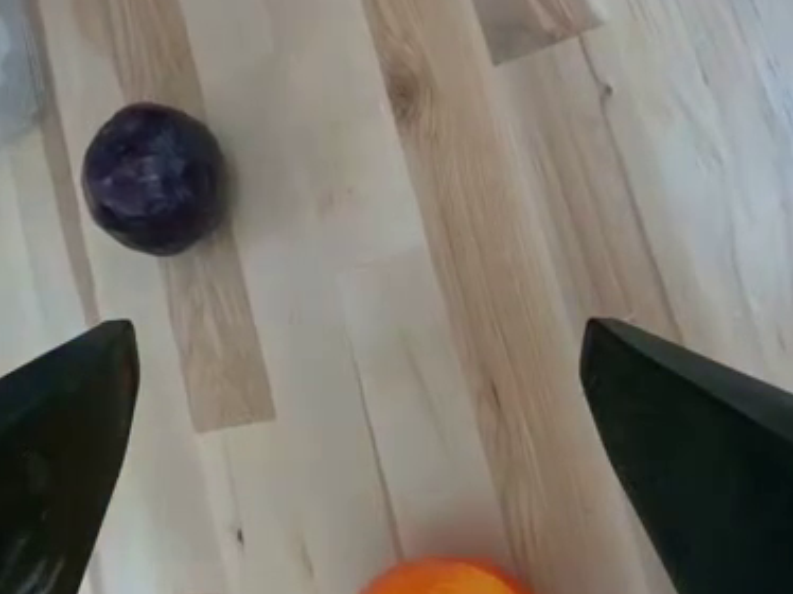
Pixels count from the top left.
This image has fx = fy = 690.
Q: Which side of the orange tomato seen at [427, 584] would I tap, right or left as seen in the image, to move it closer to the dark purple round cabbage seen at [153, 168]? Format: JSON
A: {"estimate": "right"}
Q: To grab the dark purple round cabbage from the side while staying clear of the orange tomato seen at [427, 584], approach from its left or right side, camera's view? Format: JSON
A: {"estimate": "left"}
